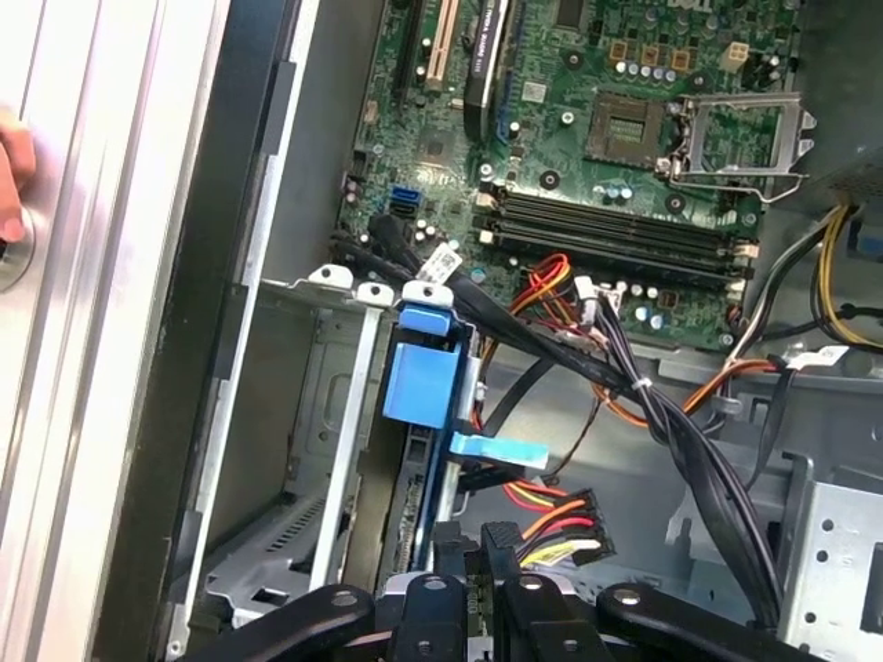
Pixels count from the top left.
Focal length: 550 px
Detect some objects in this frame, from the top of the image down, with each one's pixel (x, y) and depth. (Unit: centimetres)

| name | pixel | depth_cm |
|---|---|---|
| black RAM slot | [404, 64] | 32.5 |
| green motherboard | [587, 94] | 32.5 |
| metal CPU socket bracket | [687, 167] | 31.8 |
| black cable bundle | [800, 250] | 30.5 |
| perforated metal bracket | [330, 275] | 18.8 |
| perforated metal bracket | [415, 291] | 18.6 |
| perforated metal bracket | [377, 295] | 18.7 |
| black cable bundle | [847, 311] | 31.9 |
| blue plastic drive latch | [422, 381] | 18.6 |
| black cable bundle | [773, 424] | 24.4 |
| black cable bundle | [493, 425] | 29.3 |
| blue plastic drive latch | [533, 455] | 18.2 |
| black cable bundle | [725, 506] | 21.4 |
| perforated metal bracket | [262, 575] | 21.0 |
| perforated metal bracket | [829, 613] | 17.2 |

